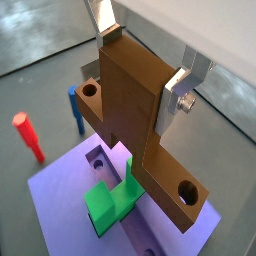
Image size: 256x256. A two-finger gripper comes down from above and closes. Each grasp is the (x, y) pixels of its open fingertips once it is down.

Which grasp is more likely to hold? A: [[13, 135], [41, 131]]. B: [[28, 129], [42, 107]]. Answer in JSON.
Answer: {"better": "A", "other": "finger_hits_object"}

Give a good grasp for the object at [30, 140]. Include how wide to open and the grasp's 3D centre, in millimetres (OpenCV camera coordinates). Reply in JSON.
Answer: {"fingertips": [[15, 142], [38, 125]], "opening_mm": 45, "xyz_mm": [-184, 6, 294]}

